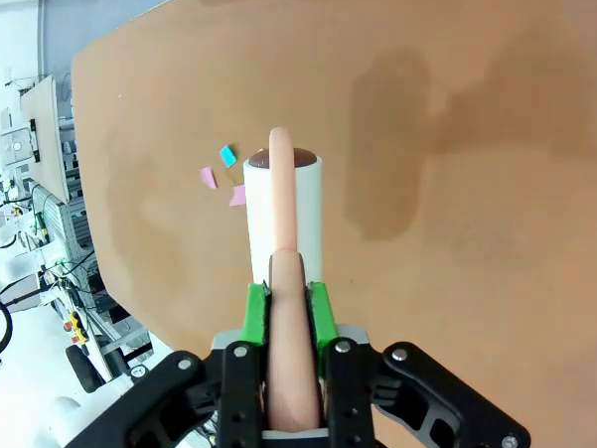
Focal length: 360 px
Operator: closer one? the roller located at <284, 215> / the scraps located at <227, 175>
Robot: The roller
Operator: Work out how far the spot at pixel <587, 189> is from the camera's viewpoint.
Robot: About 17.4 centimetres
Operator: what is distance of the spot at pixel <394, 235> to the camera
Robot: About 27.7 centimetres
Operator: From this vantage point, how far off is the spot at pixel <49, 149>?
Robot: About 140.5 centimetres
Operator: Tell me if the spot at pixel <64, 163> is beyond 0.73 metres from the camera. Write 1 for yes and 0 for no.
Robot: 1
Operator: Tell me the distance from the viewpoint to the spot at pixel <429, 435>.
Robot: About 9.0 centimetres
